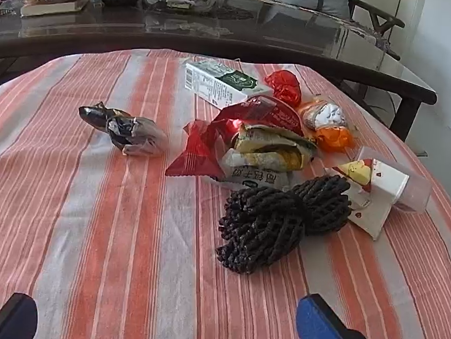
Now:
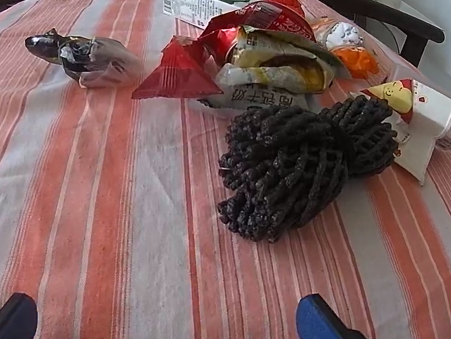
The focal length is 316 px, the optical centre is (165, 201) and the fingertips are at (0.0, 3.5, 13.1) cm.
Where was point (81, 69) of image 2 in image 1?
[124, 141]
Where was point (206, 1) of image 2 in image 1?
[220, 85]
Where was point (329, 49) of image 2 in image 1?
[315, 128]
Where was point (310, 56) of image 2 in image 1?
[292, 144]
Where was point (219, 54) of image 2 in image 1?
[226, 136]
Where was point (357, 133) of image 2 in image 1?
[315, 204]
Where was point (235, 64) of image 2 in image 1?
[237, 150]
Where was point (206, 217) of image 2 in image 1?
[208, 256]
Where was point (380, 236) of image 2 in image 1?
[331, 275]
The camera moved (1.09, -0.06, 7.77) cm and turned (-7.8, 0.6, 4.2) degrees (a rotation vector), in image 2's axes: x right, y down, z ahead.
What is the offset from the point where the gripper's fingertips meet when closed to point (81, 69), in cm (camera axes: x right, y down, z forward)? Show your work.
Match in image 1: (124, 141)
Lens distortion: too large to triangulate
Depth ~ 19.1 cm
Right of the camera ~ -5.5 cm
Down from the camera ~ -8.7 cm
From the fingertips = (right, down, depth) - fingertips = (-5.5, -8.7, 19.1) - (0.0, 3.5, 13.1) = (-5.5, -12.2, 6.0) cm
Between the fingers? no
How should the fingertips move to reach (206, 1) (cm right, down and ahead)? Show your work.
Match in image 1: (220, 85)
Lens distortion: too large to triangulate
Depth ~ 24.9 cm
Right of the camera ~ 3.8 cm
Down from the camera ~ -18.4 cm
From the fingertips = (right, down, depth) - fingertips = (3.8, -18.4, 24.9) - (0.0, 3.5, 13.1) = (3.8, -21.9, 11.8) cm
Between the fingers? no
